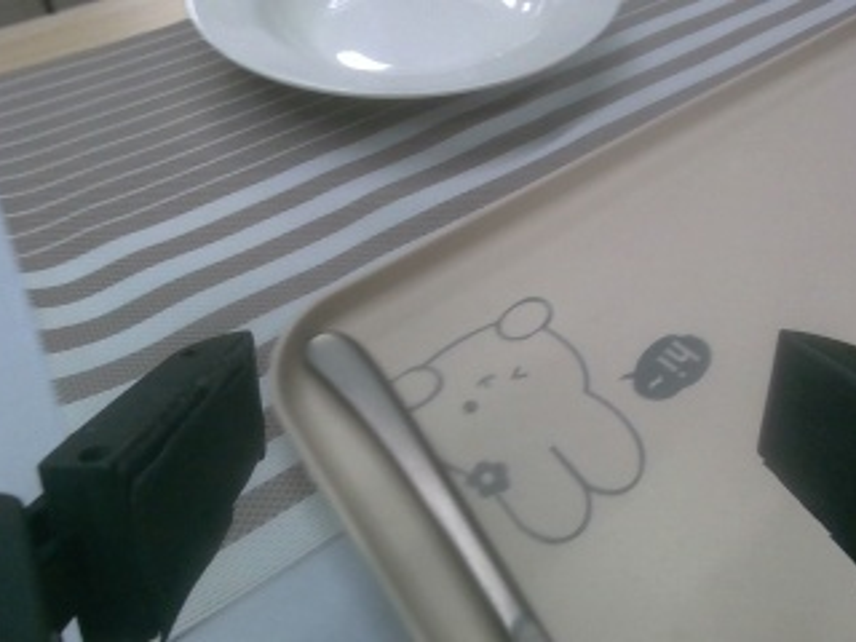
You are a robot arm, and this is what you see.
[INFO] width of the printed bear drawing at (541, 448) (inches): 2.1
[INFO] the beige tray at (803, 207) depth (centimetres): 23.5
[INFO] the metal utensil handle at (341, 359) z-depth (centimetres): 19.2
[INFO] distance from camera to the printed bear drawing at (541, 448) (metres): 0.176
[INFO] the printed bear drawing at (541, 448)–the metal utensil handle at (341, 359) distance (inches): 2.8
